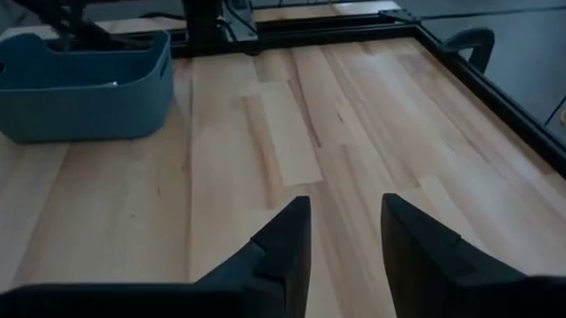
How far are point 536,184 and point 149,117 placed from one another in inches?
16.77

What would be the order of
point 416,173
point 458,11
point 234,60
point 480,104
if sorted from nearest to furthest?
point 416,173 < point 480,104 < point 234,60 < point 458,11

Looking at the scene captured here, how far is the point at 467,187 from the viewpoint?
13.76 inches

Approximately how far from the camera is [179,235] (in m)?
0.319

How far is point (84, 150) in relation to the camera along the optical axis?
0.407 meters

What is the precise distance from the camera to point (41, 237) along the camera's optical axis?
32.3 centimetres

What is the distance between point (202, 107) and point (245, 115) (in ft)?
0.198

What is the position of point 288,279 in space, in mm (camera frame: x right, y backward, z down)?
(1, -65, 22)

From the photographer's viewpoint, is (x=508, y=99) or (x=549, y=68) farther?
(x=549, y=68)

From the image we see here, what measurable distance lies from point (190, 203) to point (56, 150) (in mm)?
185

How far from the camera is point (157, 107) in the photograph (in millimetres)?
410

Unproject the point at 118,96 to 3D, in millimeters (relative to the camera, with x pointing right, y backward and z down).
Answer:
(-169, -369, -65)

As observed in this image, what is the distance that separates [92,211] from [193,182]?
9.6cm

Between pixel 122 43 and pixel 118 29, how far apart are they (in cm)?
14.6

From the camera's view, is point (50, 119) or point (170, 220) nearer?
point (170, 220)

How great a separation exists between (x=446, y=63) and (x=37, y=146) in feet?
1.850

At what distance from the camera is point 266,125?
1.423 feet

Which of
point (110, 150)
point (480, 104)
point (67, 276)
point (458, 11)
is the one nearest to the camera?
point (67, 276)

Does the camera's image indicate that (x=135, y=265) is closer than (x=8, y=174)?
Yes

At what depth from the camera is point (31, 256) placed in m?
0.310

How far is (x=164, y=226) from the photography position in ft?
1.076

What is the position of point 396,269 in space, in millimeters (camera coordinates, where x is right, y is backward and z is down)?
(28, -85, 27)

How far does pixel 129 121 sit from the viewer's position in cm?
39.8
